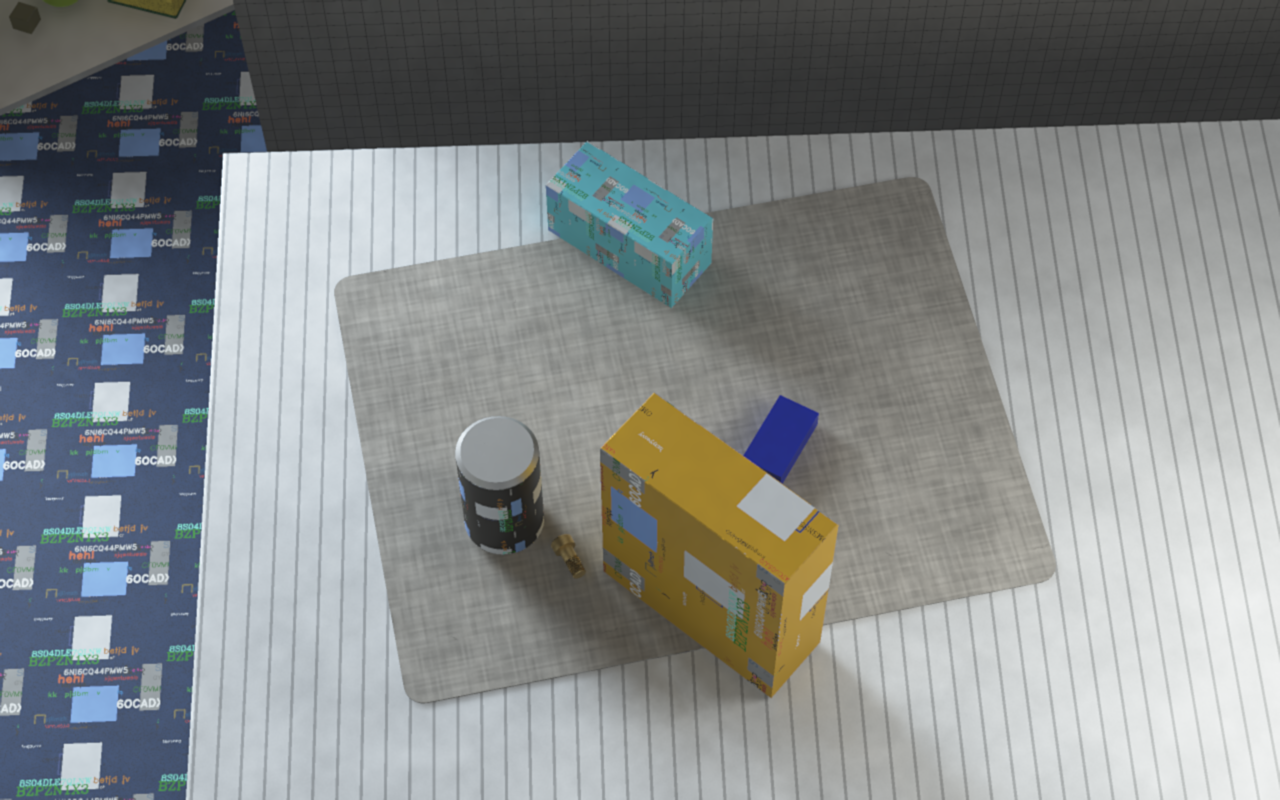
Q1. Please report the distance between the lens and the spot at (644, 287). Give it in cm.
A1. 210 cm, roughly.

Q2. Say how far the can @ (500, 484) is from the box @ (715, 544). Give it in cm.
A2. Approximately 20 cm.

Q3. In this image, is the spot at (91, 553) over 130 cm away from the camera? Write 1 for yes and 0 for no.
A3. 1

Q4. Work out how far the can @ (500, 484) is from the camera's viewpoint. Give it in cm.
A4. It's about 188 cm away.

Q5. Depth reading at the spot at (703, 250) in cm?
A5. Roughly 209 cm.

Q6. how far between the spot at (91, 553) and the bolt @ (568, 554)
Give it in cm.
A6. Roughly 121 cm.

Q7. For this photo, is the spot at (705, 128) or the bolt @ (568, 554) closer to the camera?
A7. Closer: the bolt @ (568, 554)

